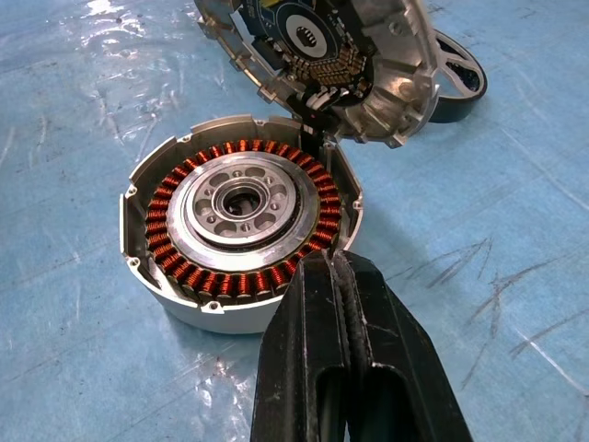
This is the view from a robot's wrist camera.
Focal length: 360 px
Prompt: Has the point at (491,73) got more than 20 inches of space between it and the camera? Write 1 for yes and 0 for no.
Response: 0

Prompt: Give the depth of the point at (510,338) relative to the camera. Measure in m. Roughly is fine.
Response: I'd estimate 0.13 meters.

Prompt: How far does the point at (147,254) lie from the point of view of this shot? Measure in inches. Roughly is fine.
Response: 5 inches or so.

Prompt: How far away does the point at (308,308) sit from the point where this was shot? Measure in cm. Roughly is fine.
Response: About 7 centimeters.

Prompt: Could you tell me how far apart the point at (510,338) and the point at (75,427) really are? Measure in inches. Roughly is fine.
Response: I get 6 inches.

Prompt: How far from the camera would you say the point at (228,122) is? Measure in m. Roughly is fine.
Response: About 0.16 meters.

